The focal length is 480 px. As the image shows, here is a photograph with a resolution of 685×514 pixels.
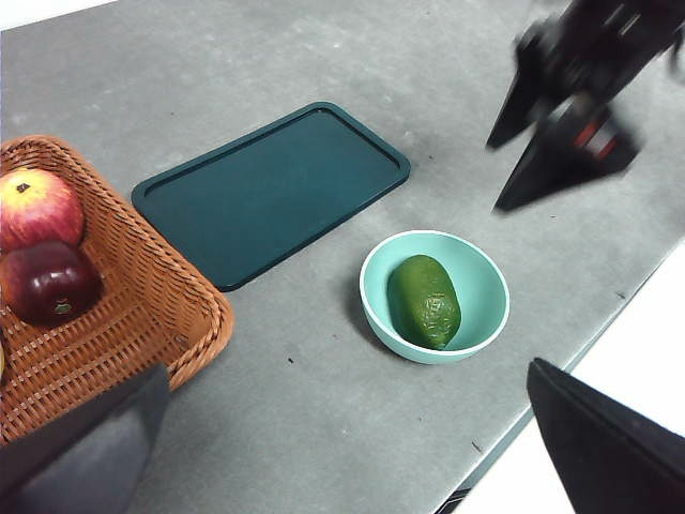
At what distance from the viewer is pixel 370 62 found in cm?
67.6

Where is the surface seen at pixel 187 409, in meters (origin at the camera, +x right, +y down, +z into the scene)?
(-0.122, 0.114, 0.367)

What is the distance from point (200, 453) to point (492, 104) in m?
0.533

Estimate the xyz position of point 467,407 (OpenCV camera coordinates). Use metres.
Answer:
(0.092, 0.119, 0.387)

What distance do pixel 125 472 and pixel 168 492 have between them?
0.879ft

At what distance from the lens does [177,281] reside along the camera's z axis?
0.370 m

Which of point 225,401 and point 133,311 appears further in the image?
point 133,311

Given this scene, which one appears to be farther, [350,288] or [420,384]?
[350,288]

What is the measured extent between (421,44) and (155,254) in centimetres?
52.3

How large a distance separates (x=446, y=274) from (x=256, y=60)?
423 millimetres

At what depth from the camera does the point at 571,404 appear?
0.099 meters

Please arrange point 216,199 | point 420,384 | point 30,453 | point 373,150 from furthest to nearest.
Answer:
point 373,150, point 216,199, point 420,384, point 30,453

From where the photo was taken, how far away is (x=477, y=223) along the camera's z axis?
508 millimetres

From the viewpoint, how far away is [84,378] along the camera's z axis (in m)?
0.369

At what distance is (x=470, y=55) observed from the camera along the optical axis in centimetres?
70.6

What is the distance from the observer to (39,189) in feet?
1.279

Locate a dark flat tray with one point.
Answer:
(272, 194)

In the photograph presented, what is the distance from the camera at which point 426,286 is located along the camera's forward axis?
40.2cm
